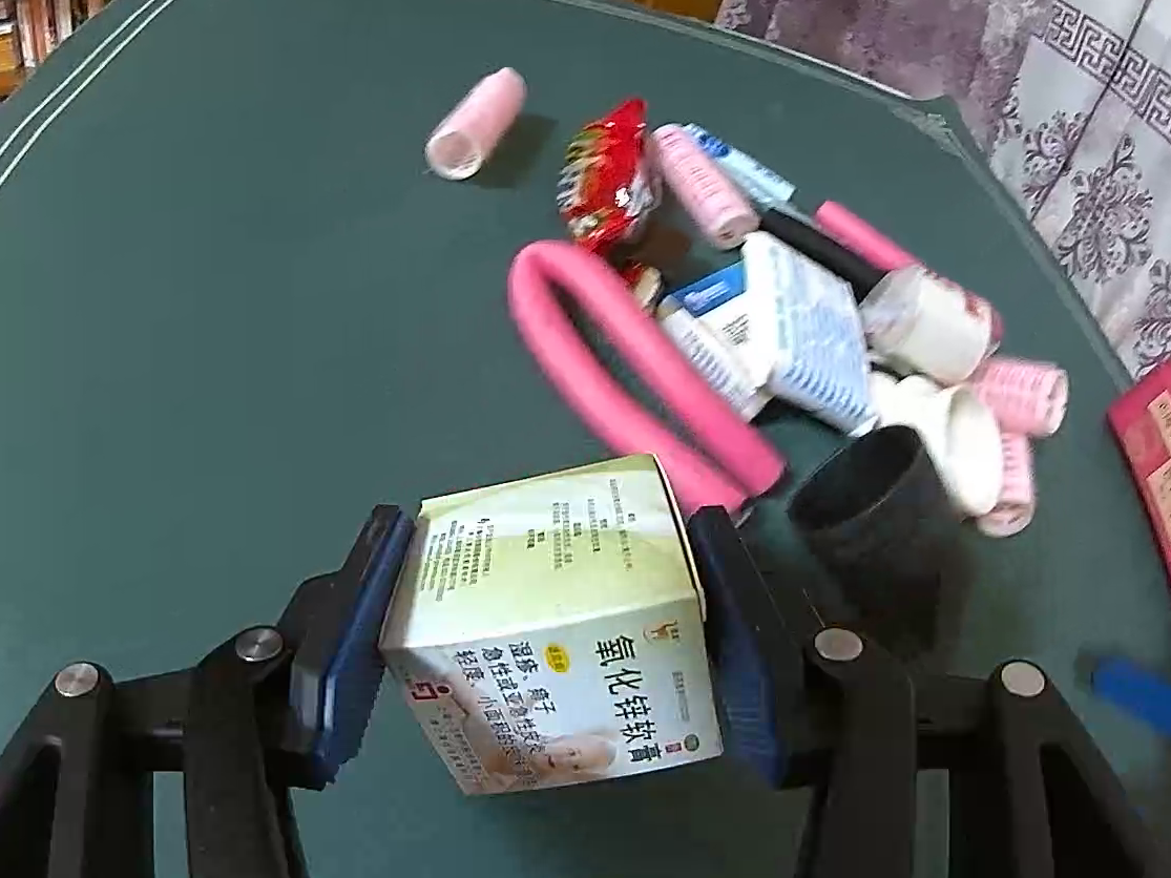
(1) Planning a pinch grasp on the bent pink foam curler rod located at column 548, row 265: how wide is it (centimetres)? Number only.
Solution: 3.8
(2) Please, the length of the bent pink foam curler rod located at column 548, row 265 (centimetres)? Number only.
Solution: 11.4
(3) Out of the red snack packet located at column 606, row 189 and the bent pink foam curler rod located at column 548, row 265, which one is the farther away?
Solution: red snack packet
